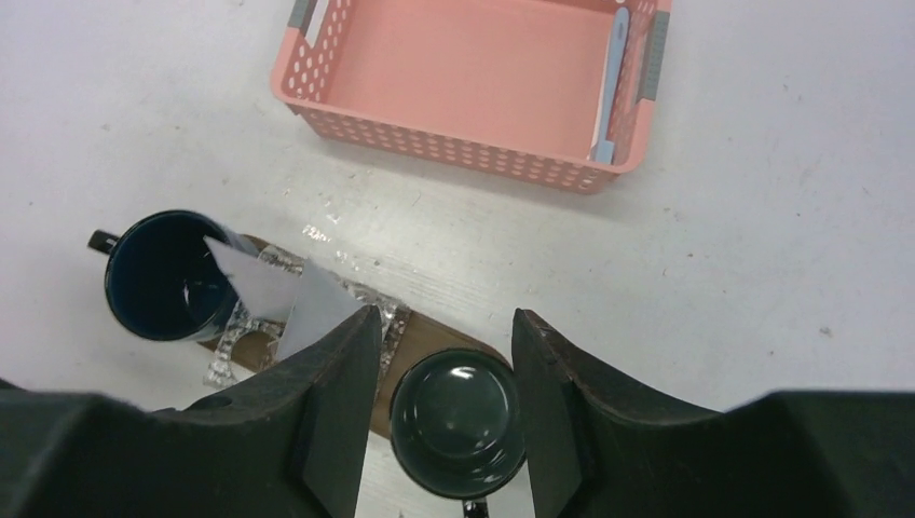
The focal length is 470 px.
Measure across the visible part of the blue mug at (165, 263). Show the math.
True size ≈ 8.8 cm
Edges: (135, 335), (188, 212)
Size in the image = √((188 - 135)² + (335 - 212)²) = 134 px
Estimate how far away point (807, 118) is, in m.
0.442
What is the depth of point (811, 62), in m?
0.453
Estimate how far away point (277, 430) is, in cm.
6.1
